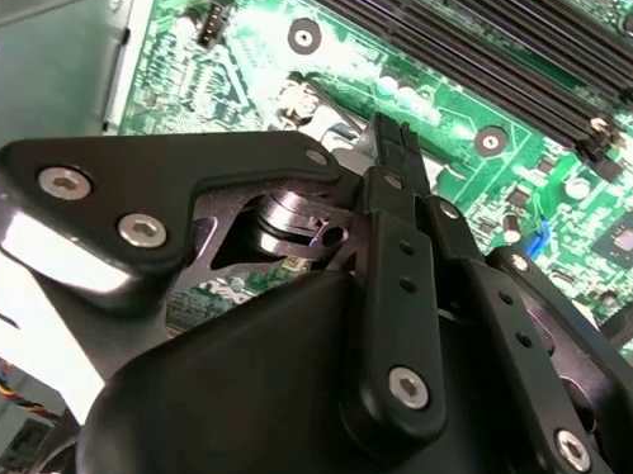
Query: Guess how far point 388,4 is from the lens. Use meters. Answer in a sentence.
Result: The camera is separated from point 388,4 by 0.155 m.
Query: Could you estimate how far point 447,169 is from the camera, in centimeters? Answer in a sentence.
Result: Measured from the camera, point 447,169 is 18.9 cm away.
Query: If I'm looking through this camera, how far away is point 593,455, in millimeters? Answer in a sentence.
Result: The distance from the camera to point 593,455 is 72 mm.
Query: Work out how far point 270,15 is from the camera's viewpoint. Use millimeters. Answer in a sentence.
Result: The distance from the camera to point 270,15 is 167 mm.
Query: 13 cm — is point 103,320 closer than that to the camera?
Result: yes
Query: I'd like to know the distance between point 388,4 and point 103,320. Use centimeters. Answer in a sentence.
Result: Point 388,4 and point 103,320 are 12.8 cm apart.
